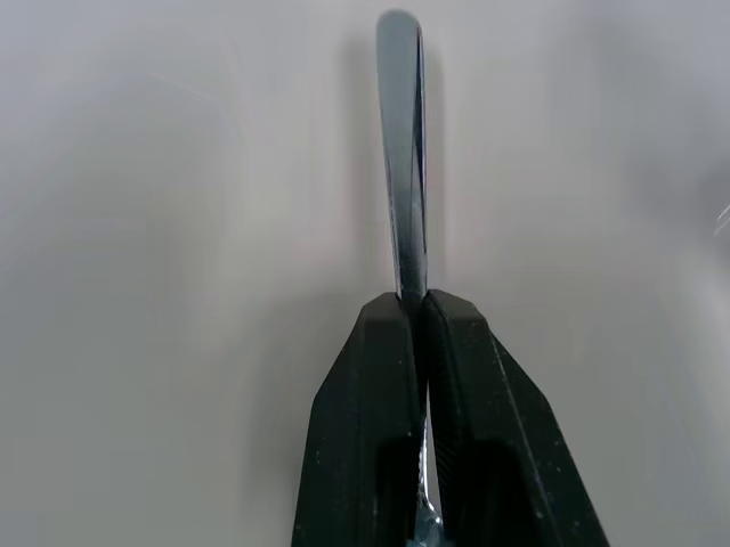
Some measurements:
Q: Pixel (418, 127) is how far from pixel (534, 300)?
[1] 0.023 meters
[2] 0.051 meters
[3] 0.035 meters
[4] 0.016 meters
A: [2]
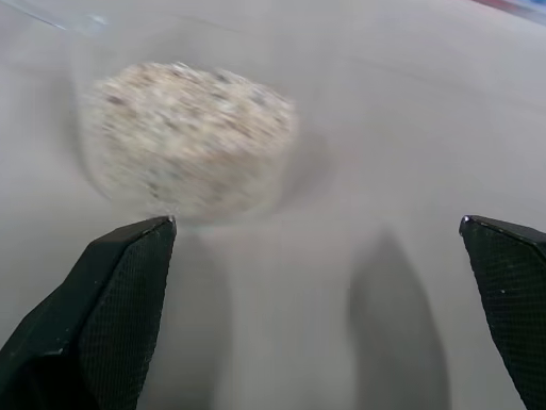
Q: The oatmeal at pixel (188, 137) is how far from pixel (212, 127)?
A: 0.007 meters.
